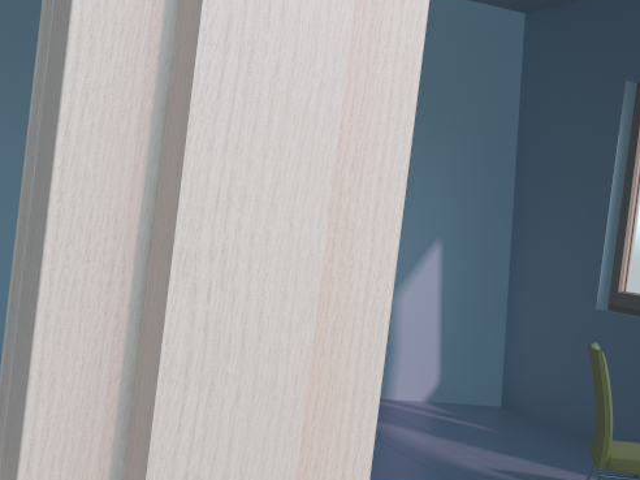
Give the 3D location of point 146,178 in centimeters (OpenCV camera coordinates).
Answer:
(-8, -3, 54)

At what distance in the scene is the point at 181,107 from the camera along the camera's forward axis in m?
0.53

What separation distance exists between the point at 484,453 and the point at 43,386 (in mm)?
5055

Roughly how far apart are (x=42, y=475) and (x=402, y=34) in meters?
0.27

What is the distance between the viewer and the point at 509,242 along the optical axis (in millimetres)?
7203

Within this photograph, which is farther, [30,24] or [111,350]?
[30,24]

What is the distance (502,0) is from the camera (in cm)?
710

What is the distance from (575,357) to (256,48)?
6062 millimetres

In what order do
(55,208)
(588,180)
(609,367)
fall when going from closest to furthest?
(55,208)
(609,367)
(588,180)

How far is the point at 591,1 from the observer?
664 cm

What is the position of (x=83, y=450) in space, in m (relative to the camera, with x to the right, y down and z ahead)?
(-0.11, 0.10, 0.54)

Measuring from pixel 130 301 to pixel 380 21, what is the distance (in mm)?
181

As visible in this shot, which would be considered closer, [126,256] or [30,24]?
[126,256]

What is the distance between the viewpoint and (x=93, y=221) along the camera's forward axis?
0.53 m

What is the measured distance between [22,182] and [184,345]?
0.12 meters

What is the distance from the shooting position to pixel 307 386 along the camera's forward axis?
1.78ft

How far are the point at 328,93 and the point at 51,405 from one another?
0.19m

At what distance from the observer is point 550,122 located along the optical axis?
6914 mm

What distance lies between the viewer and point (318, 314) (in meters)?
0.57

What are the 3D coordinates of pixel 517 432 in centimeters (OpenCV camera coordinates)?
(106, 104, 614)

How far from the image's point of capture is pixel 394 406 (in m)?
6.61

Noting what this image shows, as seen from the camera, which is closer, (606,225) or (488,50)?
(606,225)

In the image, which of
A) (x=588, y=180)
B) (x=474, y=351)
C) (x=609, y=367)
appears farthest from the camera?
(x=474, y=351)
